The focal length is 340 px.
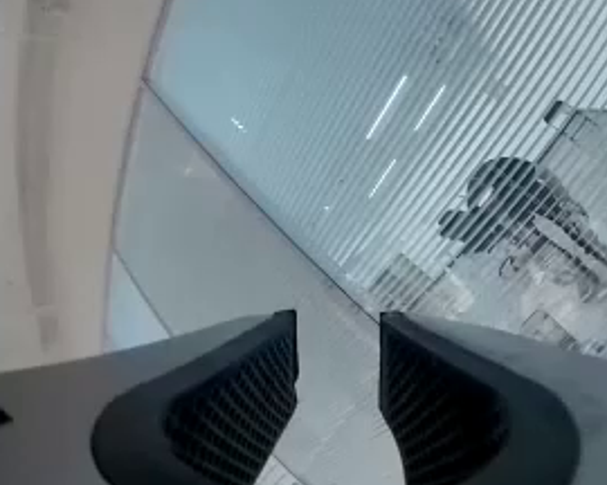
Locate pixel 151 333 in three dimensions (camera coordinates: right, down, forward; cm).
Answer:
(-72.4, 45.9, 164.0)

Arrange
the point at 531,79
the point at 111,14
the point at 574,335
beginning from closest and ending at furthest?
1. the point at 531,79
2. the point at 574,335
3. the point at 111,14

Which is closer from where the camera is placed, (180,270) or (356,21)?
(356,21)

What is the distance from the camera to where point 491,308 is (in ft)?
2.318

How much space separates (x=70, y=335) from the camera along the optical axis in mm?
2564

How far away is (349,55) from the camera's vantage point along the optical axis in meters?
0.647

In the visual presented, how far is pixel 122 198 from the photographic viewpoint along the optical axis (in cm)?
138.5

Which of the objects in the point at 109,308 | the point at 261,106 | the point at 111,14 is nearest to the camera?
the point at 261,106

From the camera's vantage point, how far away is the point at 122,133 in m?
1.227

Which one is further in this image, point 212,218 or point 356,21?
point 212,218

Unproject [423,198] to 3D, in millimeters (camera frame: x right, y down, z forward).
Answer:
(255, -86, 693)

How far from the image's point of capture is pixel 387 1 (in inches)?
21.80

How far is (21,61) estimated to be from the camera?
1.371 meters

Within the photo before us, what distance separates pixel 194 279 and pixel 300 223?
0.562m

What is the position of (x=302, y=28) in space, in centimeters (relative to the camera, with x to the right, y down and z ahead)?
(-1.0, -49.0, 67.9)

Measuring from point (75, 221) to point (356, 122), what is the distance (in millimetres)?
1756

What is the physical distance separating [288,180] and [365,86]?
0.317m

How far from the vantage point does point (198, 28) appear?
2.761 ft

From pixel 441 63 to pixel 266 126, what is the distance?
0.466 m

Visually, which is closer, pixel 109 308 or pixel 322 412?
pixel 322 412

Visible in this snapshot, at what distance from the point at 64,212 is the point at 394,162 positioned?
1.980m

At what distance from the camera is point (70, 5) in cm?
122.4

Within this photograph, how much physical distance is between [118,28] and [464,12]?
124.5 cm
